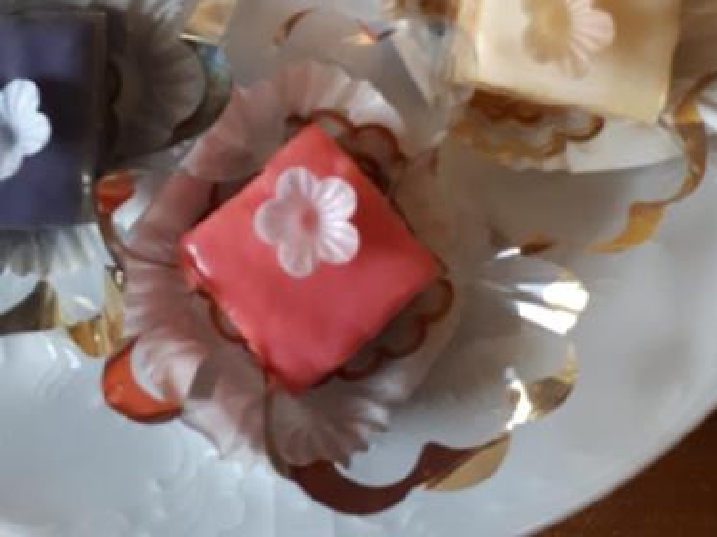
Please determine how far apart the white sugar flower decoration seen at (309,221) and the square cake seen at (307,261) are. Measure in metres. 0.007
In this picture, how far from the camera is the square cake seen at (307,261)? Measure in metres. 0.406
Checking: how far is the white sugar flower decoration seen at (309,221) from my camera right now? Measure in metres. 0.406
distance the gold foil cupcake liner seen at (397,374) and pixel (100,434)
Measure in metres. 0.059
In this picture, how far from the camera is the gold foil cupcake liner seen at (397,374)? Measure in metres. 0.418
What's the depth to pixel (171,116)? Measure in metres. 0.430
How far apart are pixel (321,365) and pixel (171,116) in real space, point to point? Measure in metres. 0.057
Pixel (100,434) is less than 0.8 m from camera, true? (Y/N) Y
